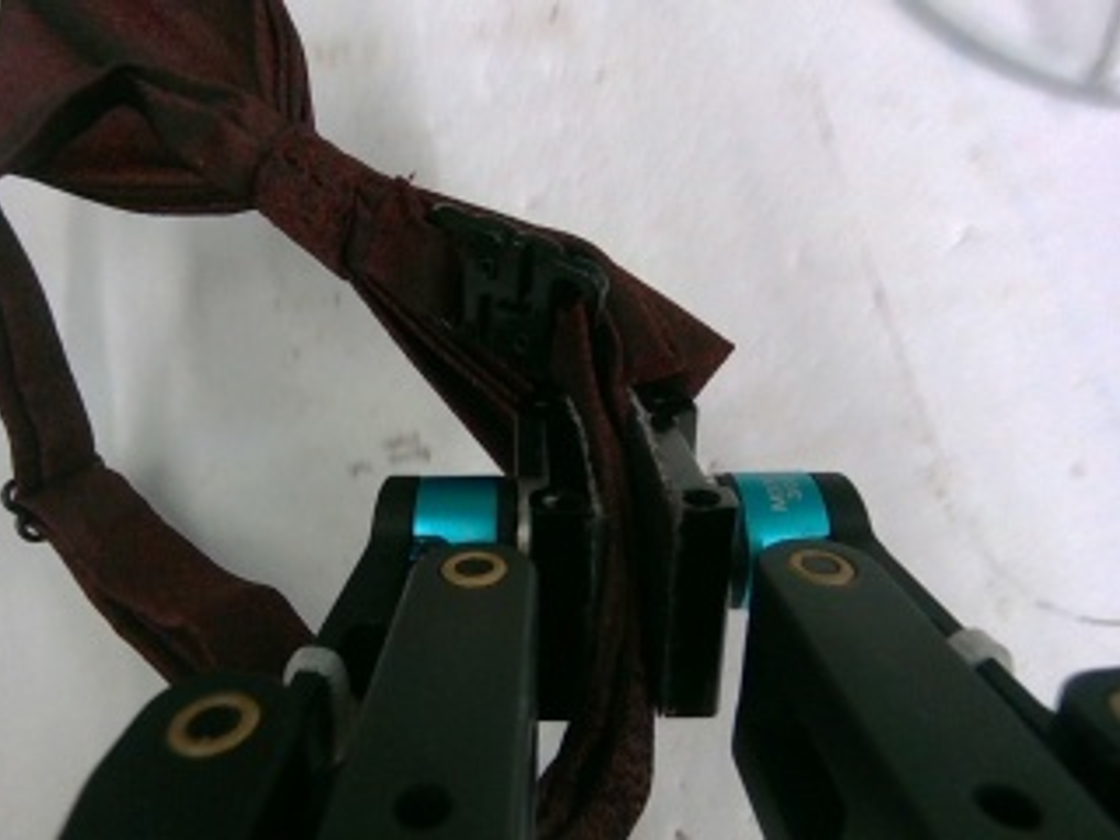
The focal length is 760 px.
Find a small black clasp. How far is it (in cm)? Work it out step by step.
Location: (530, 278)
Endpoints: (476, 339), (528, 236)
Apparent size = √((528 - 476)² + (339 - 236)²) = 115 px
Real size ≈ 1.3 cm
Distance from the camera = focal length · real size / apparent size = 760 · 1.3 / 115 = 8.6 cm
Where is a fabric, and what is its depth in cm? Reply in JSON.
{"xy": [141, 96], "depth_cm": 9.8}
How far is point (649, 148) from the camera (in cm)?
16.6
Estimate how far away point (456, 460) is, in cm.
14.6
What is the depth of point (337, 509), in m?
0.14
